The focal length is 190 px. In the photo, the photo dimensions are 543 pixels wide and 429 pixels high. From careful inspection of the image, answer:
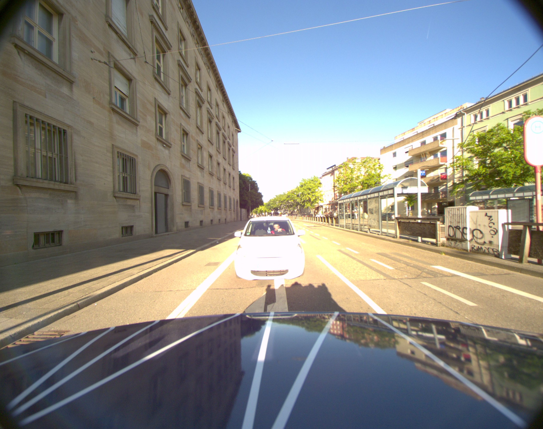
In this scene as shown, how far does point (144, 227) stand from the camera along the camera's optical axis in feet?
36.1

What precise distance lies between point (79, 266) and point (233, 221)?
29148mm

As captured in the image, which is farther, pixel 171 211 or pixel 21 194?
pixel 171 211

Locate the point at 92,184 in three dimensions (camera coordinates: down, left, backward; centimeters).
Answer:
(-133, 745, -789)

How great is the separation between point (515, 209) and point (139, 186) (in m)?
25.4

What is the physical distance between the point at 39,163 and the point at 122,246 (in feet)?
14.2

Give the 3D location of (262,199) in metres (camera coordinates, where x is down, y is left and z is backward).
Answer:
(-6.48, 3.69, -70.46)

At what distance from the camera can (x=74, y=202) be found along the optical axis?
716 centimetres

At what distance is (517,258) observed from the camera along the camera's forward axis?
4.89m

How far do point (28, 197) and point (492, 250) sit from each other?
45.0ft

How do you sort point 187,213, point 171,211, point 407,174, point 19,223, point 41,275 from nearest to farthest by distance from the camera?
point 41,275
point 19,223
point 171,211
point 187,213
point 407,174

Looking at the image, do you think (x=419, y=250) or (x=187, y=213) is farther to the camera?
(x=187, y=213)

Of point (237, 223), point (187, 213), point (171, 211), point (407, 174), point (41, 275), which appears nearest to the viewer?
point (41, 275)

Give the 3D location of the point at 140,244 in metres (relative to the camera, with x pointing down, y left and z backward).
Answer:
(1.45, 6.90, -9.94)

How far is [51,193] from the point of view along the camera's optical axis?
250 inches

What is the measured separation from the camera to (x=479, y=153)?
69.2 ft

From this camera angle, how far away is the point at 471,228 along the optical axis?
5948 mm

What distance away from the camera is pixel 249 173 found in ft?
203

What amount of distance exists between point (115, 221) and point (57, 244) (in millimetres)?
2411

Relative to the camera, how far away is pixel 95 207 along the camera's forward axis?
8004 millimetres

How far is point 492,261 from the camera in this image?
17.7 feet

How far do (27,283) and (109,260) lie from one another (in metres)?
2.19

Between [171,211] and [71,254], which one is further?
[171,211]
